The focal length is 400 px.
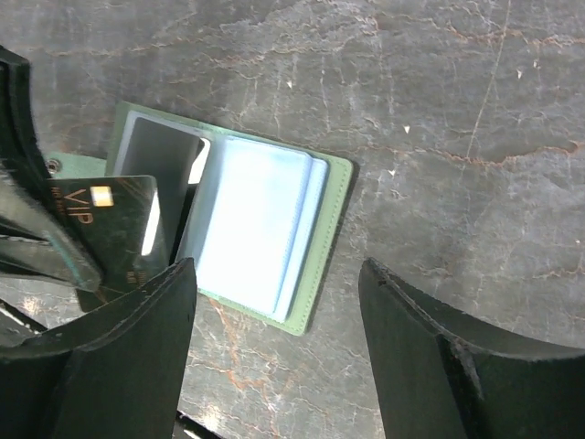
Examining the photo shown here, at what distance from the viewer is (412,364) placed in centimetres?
8.9

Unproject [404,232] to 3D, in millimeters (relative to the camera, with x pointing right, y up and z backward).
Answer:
(59, -7, -213)

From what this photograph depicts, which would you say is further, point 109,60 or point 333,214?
point 109,60

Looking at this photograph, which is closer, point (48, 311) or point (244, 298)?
point (244, 298)

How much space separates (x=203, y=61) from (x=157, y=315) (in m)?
0.196

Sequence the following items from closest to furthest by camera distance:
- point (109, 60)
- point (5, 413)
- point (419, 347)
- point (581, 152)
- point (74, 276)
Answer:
1. point (5, 413)
2. point (419, 347)
3. point (581, 152)
4. point (74, 276)
5. point (109, 60)

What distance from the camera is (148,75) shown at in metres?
0.262

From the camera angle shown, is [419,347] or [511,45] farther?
[511,45]

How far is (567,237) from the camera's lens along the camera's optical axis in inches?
7.44

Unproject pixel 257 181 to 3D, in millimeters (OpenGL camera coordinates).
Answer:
(-21, 22, -228)

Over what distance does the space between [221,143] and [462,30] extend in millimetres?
142

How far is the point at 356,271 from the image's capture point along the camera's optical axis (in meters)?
0.221

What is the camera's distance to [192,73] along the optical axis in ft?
0.825

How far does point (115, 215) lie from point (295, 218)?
3.79 inches

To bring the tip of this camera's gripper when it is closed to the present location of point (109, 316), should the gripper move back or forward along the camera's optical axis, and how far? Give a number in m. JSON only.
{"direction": "back", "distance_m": 0.061}

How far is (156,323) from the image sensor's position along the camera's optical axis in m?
0.098

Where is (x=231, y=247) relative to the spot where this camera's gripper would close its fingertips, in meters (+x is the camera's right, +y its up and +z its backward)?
(-0.031, 0.001, -0.087)

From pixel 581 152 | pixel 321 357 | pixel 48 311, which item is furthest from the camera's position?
pixel 48 311

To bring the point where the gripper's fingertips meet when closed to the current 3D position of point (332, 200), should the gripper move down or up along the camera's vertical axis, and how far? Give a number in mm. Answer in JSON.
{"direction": "up", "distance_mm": 28}

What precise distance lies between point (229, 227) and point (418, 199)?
0.108 m

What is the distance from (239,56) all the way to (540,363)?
23.5cm

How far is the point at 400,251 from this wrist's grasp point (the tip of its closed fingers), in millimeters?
90

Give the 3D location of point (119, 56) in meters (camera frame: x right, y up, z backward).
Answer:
(-0.121, 0.113, -0.270)

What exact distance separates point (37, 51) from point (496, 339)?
355mm

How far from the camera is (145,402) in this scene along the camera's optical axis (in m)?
0.091

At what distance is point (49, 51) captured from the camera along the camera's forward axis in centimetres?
29.1

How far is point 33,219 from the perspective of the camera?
189 mm
